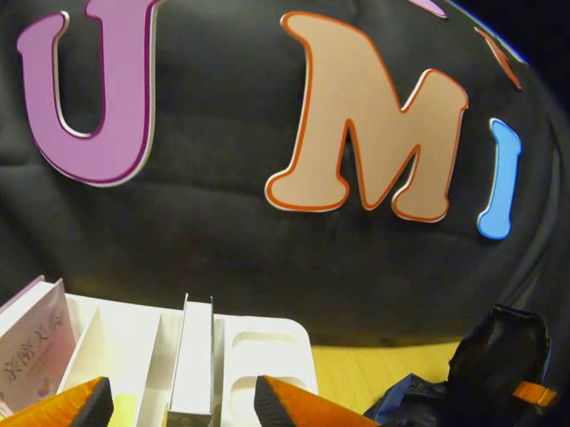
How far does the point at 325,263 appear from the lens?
44.8cm

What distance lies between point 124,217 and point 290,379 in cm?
33.5

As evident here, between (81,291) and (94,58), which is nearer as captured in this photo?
(94,58)

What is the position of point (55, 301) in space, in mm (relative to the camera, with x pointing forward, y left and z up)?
(204, 234, -100)

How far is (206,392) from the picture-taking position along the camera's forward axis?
5.62 inches

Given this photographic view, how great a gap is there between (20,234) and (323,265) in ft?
1.747

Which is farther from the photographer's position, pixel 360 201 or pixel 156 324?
pixel 360 201

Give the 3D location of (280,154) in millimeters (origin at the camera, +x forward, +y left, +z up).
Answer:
(369, 2, 88)

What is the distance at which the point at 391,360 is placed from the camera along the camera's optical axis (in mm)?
559

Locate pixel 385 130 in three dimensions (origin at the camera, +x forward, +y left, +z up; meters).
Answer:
(0.380, -0.155, 0.139)

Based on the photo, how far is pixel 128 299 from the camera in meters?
0.409

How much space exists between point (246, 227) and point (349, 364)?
41.0 centimetres

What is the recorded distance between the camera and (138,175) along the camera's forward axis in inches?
13.36

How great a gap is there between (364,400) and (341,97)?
22.73 inches

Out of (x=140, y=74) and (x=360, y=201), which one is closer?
(x=140, y=74)

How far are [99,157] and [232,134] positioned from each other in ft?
0.598

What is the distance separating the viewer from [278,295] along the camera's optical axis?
45.4cm

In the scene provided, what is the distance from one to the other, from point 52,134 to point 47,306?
283mm

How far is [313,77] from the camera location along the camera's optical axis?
0.332 m

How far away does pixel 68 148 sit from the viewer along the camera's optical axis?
0.299m

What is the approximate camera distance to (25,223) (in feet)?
1.061
